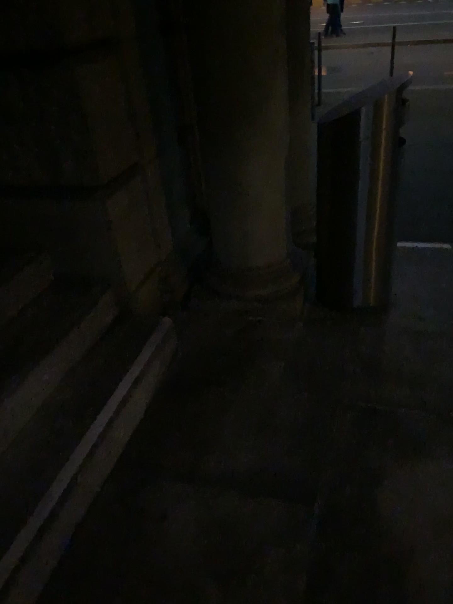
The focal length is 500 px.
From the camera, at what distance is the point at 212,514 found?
1599mm

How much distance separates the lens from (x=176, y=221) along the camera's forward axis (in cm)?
267

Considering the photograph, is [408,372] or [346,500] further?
[408,372]

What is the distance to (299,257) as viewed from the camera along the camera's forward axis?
115 inches

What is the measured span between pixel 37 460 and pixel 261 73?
1.69m

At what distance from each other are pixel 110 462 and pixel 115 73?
156cm

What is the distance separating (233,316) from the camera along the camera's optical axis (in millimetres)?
2547

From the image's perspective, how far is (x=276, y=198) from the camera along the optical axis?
232cm

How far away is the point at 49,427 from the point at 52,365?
9.4 inches

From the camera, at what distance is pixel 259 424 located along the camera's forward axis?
6.25ft

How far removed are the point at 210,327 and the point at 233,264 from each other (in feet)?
1.11

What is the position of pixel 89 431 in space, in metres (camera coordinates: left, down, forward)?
(0.47, 0.47, 1.74)

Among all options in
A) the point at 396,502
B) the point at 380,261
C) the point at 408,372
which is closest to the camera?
the point at 396,502

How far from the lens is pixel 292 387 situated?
2.06m

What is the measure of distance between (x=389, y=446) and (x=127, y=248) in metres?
1.38

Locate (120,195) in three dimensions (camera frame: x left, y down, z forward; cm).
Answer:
(47, -44, 223)

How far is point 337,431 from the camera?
72.2 inches

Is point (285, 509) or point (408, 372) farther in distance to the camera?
point (408, 372)

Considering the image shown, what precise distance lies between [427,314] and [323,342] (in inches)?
21.4

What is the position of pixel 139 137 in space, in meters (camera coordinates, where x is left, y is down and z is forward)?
(0.39, -0.72, 2.28)

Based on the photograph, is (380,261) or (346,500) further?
(380,261)

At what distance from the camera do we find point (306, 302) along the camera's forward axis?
256cm

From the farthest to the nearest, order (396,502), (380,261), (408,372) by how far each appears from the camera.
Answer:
(380,261)
(408,372)
(396,502)
